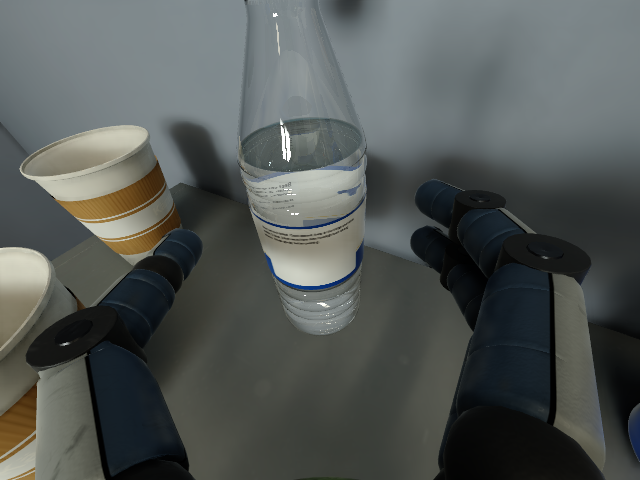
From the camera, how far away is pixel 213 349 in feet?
0.67

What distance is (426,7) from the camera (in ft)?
0.45

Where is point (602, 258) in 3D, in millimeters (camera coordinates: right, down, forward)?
(176, 12, 169)

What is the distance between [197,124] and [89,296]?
199 mm

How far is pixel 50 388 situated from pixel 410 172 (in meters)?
0.21

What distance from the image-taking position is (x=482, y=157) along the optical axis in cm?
16.9

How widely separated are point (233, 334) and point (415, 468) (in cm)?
14.5

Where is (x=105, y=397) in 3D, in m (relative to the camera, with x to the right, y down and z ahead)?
(-0.044, 0.032, 0.055)

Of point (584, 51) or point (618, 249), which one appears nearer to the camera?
point (584, 51)

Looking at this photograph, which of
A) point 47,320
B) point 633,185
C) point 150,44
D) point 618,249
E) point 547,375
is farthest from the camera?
point 150,44

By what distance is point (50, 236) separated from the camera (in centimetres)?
87.6

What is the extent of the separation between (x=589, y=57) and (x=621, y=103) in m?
0.03

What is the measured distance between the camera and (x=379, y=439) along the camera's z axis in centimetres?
15.7

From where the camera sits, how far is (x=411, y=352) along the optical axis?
192 millimetres

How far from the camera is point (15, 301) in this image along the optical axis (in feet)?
0.48

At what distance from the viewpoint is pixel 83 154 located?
247 millimetres

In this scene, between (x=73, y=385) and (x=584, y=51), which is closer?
(x=73, y=385)

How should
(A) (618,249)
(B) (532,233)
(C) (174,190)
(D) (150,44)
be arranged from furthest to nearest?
(C) (174,190)
(D) (150,44)
(A) (618,249)
(B) (532,233)

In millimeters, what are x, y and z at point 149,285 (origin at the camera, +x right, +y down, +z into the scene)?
(-57, 15, 91)

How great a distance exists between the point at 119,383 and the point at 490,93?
0.642ft

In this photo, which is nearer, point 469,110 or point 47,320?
point 47,320

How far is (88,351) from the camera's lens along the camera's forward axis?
67 mm

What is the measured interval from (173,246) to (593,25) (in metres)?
0.20
